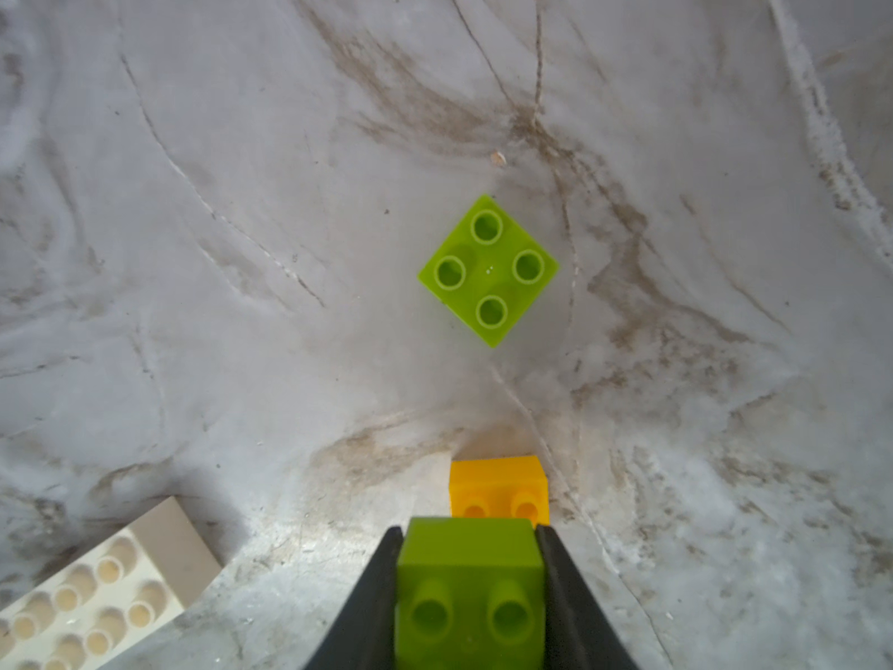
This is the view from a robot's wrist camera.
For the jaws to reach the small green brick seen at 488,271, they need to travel 0 in to the right, 2 in up and 2 in forward.
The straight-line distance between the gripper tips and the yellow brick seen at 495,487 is 1 in.
